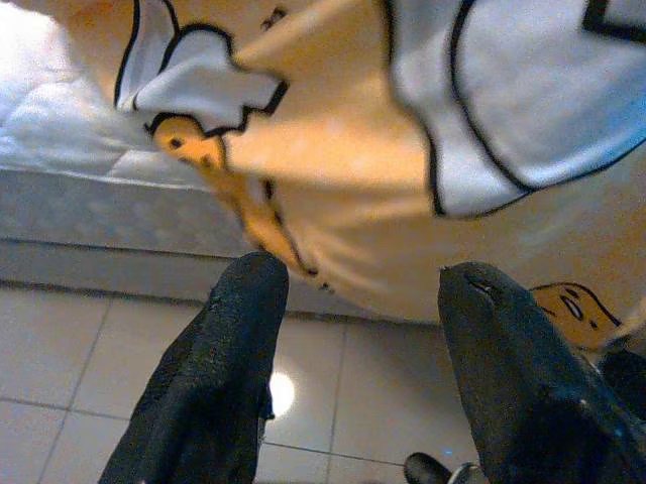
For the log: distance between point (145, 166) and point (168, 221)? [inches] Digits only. 4.8
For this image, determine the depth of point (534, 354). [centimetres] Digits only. 6.5
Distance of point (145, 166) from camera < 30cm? no
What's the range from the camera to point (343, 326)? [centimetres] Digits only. 86.0
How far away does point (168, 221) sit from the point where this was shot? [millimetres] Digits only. 583
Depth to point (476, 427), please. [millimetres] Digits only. 79
